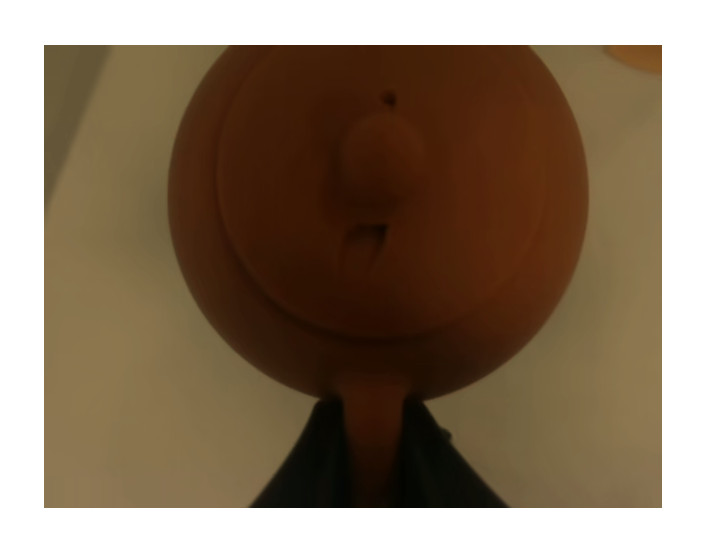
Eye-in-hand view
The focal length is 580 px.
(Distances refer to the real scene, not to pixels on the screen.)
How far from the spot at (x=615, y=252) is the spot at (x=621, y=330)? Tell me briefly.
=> Approximately 26 millimeters.
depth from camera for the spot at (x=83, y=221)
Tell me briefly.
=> 291 millimeters, roughly.
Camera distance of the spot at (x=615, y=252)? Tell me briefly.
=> That's 199 millimeters.
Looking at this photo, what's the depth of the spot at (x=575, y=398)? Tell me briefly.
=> Estimated at 203 millimeters.
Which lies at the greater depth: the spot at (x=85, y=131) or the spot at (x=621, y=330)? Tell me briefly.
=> The spot at (x=85, y=131) is further away.
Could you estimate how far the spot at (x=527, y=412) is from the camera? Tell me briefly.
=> Roughly 209 millimeters.
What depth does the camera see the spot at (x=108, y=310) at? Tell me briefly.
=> About 285 millimeters from the camera.
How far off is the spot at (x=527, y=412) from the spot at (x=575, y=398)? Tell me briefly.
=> It's about 17 millimeters.
